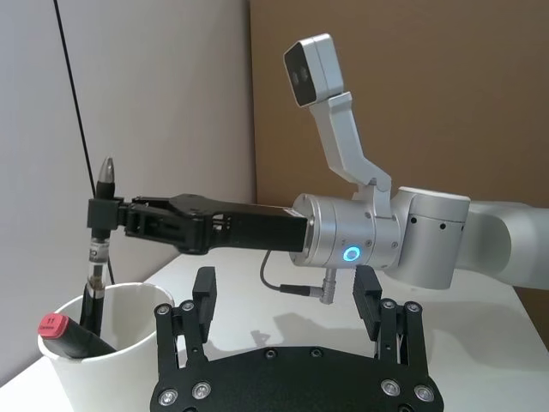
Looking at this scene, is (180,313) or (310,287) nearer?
(180,313)

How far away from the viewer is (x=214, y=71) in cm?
63.7

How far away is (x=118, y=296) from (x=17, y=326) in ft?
0.51

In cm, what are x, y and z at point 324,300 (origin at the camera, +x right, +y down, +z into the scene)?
(4.3, 7.8, 28.3)

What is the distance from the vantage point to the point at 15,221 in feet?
1.08

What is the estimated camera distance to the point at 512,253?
26.4cm

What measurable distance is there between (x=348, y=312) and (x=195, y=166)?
1.202ft

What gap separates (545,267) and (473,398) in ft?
0.46

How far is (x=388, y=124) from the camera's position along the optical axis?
0.70 metres

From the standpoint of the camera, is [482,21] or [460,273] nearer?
[460,273]

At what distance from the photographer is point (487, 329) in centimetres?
40.7

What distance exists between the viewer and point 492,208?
0.947 feet

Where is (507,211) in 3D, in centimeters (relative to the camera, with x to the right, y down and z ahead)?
(19.5, 0.3, 27.9)

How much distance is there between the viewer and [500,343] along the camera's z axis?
1.256ft

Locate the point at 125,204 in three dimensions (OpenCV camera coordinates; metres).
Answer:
(-0.096, -0.002, 0.218)

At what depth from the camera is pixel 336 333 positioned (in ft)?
1.28

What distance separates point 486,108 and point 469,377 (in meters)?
0.50

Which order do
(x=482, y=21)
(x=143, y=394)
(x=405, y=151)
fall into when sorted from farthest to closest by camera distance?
(x=405, y=151) → (x=482, y=21) → (x=143, y=394)

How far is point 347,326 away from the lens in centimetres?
40.3

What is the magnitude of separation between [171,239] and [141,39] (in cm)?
37.2

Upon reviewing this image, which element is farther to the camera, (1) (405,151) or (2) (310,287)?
(1) (405,151)

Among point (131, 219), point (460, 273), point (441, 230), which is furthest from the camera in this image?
point (460, 273)

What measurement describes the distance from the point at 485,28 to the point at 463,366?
0.56 meters
